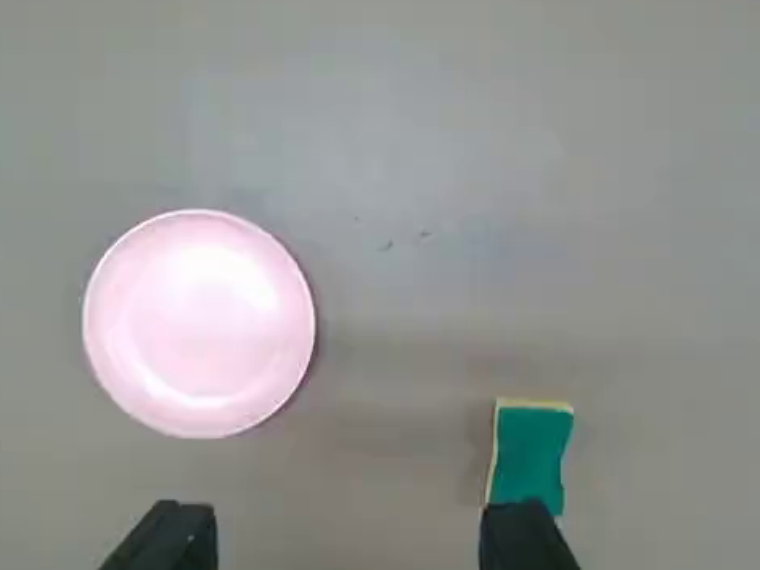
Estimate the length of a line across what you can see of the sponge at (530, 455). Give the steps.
Real size ≈ 6.6 cm
Edges: (491, 451), (565, 460)
Apparent size = √((565 - 491)² + (460 - 451)²) = 75 px
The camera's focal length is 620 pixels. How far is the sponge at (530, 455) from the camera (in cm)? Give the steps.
Depth = focal length · real size / apparent size = 620 · 6.6 / 75 = 54.6 cm
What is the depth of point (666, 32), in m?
0.534
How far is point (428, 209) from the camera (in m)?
0.550
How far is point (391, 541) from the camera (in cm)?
58.6
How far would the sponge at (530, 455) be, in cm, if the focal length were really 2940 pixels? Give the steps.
Depth = focal length · real size / apparent size = 2940 · 6.6 / 75 = 258.7 cm
